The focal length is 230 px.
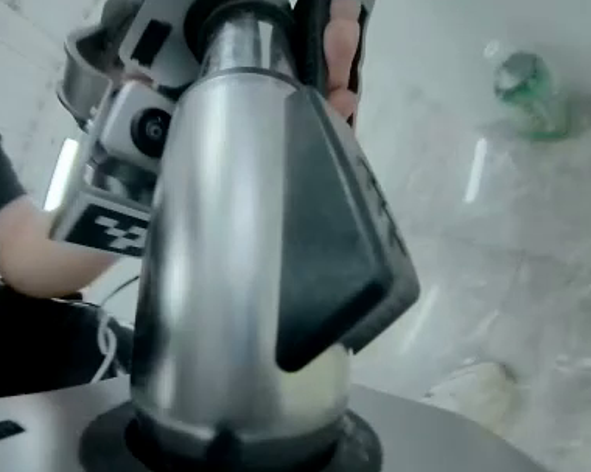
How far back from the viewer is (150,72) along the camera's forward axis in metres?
0.097

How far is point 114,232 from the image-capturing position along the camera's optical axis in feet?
0.319

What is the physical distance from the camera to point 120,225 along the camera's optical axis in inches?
3.78

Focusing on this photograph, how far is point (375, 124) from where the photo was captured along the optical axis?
101.0 cm

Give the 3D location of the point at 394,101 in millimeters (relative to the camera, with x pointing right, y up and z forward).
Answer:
(427, 549, 915)

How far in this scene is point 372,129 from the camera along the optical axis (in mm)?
1025

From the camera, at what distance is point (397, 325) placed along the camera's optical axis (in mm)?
562

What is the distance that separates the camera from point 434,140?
654mm

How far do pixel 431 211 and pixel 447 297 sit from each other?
226mm

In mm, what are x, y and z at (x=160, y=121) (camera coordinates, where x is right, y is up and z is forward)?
(-61, 56, 93)

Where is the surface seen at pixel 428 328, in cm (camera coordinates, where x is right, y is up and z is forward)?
(29.3, -19.3, 48.0)

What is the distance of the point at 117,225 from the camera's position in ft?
0.313

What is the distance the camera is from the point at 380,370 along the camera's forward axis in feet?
1.779
